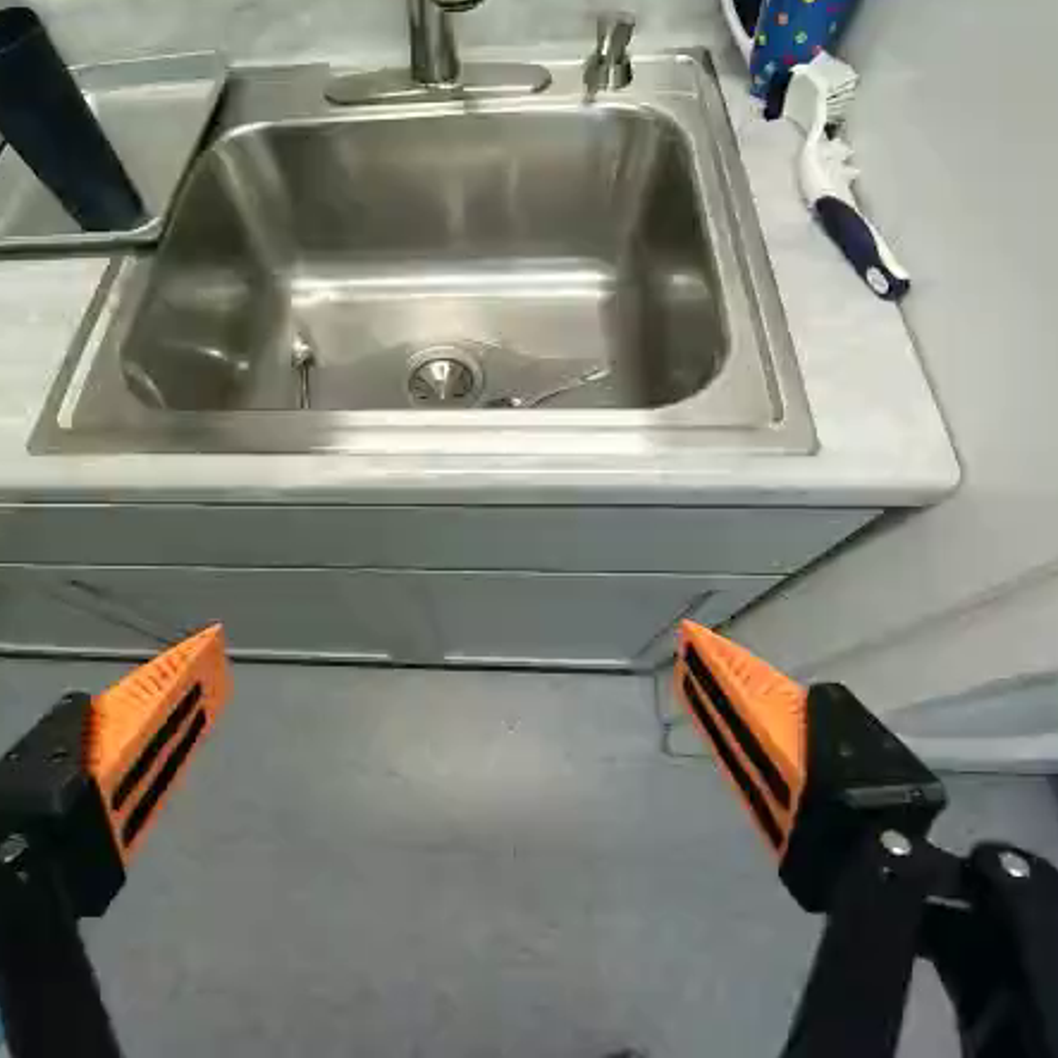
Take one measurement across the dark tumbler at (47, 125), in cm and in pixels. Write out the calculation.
Real span ≈ 7.3 cm
Edges: (12, 146), (85, 105)
Apparent span = √((85 - 12)² + (146 - 105)²) = 84 px
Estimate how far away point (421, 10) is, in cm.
56.8
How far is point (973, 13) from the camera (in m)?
0.390
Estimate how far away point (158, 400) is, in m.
0.522
